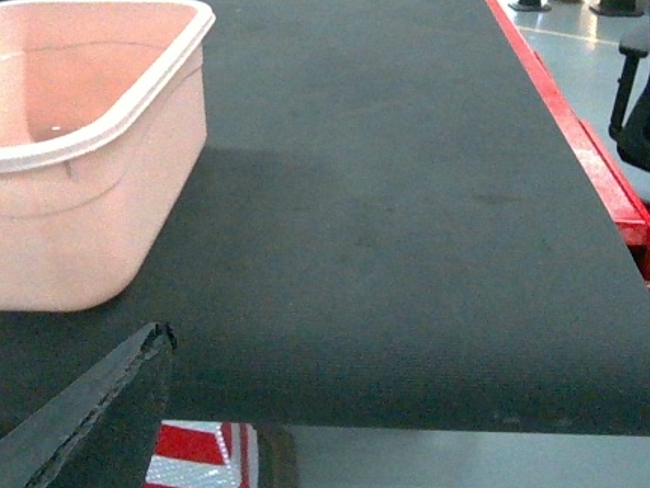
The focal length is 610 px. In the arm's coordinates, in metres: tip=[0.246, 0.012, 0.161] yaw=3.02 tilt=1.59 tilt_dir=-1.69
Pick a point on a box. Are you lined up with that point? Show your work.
Box: pixel (18, 176)
Spot straight below the gripper: below the image
Error right in the image ≈ -0.202 m
Error up in the image ≈ 0.230 m
Image right, in the arm's axes = (cos(yaw), sin(yaw)) = (cos(3.02), sin(3.02)) = (-0.993, 0.121)
Image up, in the arm's axes = (-sin(yaw), cos(yaw)) = (-0.121, -0.993)
Move = error right × image right + error up × image up = -0.202 × (-0.993, 0.121) + 0.230 × (-0.121, -0.993) = (0.173, -0.253) m
New position = tip + move = (0.246, 0.012) + (0.173, -0.253) = (0.419, -0.241) m
Length of the move = √(0.173² + (-0.253)²) = 0.306 m
Lined up (within 0.02 m)? 0.306 ≥ 0.02, so no
